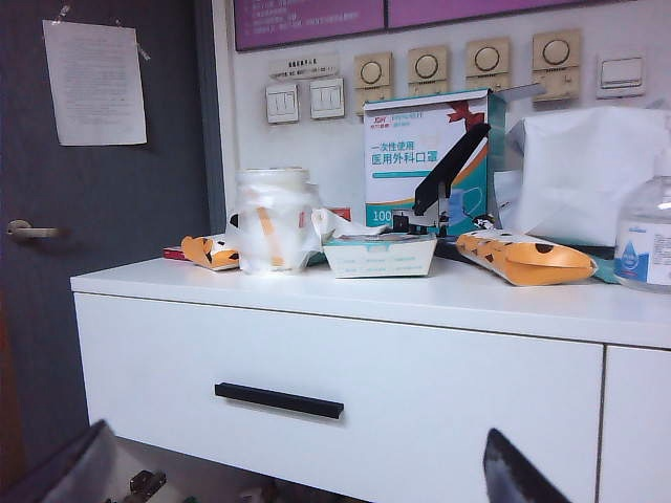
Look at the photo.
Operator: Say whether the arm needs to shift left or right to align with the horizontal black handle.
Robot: left
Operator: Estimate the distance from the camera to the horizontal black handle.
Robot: about 49.5 centimetres
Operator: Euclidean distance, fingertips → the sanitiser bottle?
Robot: about 44.7 centimetres
